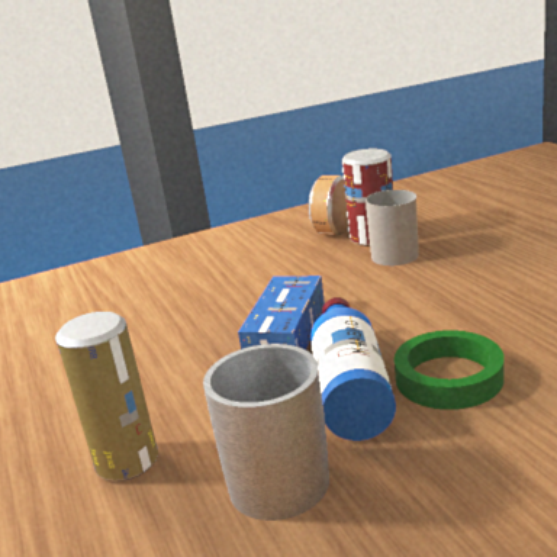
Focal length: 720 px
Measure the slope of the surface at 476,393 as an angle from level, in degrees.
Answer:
90 degrees
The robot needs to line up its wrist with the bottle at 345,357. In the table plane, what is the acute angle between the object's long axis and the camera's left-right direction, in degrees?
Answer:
88 degrees
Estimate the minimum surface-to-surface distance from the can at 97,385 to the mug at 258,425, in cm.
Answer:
5.5 centimetres
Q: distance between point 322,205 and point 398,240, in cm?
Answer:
14.0 centimetres
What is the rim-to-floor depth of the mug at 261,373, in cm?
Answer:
10.1 centimetres
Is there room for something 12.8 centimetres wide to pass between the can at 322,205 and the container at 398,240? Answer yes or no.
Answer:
No
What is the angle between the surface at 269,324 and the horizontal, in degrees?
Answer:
1 degree
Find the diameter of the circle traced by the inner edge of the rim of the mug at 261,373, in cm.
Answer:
7.5 centimetres
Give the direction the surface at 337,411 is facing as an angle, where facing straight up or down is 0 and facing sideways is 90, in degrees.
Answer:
90 degrees
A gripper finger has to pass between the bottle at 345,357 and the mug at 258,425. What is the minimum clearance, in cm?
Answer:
1.6 centimetres
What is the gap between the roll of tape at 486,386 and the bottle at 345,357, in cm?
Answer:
1.2 centimetres
